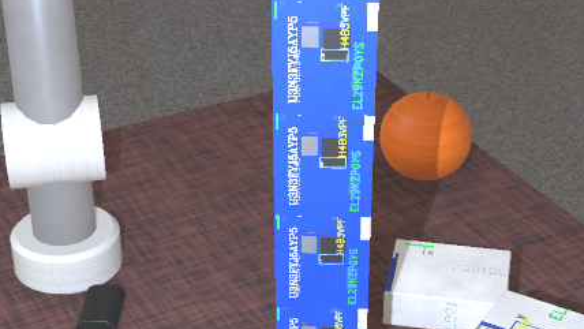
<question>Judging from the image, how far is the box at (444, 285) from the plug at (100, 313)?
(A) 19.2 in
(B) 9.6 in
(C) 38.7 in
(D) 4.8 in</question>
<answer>B</answer>
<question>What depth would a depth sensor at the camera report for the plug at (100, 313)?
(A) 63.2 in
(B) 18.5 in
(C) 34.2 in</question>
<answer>C</answer>
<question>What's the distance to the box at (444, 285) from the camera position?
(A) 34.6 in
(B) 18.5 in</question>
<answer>A</answer>
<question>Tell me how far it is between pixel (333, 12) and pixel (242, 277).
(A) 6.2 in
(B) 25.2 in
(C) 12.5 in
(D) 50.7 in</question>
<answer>C</answer>
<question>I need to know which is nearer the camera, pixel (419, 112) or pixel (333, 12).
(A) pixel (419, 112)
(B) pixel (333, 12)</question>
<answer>B</answer>
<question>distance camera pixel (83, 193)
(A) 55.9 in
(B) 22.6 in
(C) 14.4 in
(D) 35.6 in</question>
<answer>D</answer>
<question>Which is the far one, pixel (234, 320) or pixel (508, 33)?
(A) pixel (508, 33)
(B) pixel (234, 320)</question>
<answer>A</answer>
